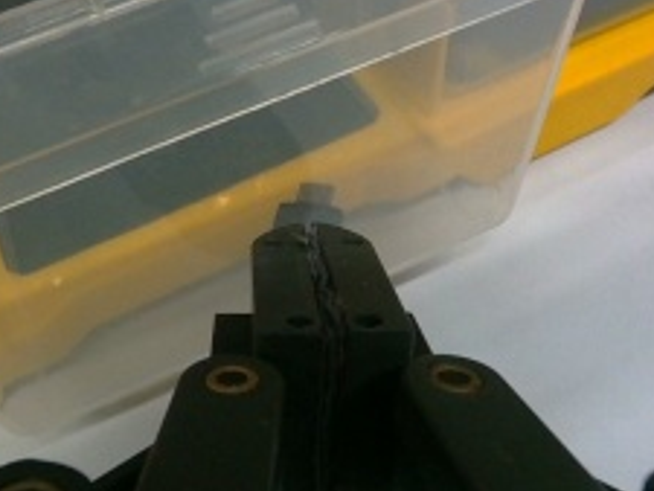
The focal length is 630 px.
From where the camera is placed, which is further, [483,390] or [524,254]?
[524,254]

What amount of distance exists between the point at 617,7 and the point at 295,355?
143 millimetres

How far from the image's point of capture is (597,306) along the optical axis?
158 millimetres

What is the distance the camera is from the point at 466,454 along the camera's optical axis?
0.206 feet

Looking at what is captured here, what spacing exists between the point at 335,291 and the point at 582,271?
97 millimetres

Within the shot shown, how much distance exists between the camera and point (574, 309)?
6.21 inches

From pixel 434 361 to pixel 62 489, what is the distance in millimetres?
44

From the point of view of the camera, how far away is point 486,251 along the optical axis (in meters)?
0.17

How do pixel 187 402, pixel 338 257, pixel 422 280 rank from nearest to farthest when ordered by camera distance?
pixel 187 402 < pixel 338 257 < pixel 422 280

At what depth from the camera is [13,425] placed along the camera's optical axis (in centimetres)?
13.6

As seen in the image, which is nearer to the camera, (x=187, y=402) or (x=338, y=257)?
(x=187, y=402)

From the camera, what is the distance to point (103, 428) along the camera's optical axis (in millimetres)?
141

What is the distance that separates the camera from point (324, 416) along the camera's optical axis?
0.08 metres

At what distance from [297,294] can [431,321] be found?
7.6cm

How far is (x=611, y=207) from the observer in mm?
175

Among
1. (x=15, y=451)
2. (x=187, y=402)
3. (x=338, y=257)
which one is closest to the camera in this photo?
(x=187, y=402)

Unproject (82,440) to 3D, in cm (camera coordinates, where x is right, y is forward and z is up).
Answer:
(-5.7, 14.0, -4.5)

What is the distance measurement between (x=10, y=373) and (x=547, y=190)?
0.470ft

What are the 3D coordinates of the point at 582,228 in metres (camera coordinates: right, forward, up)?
(0.065, 0.172, 0.004)

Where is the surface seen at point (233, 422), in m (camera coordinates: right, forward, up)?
(-0.010, 0.064, -0.018)

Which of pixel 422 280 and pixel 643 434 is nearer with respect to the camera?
pixel 643 434

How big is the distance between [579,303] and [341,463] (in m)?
0.10

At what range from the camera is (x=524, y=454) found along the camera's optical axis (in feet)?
0.21
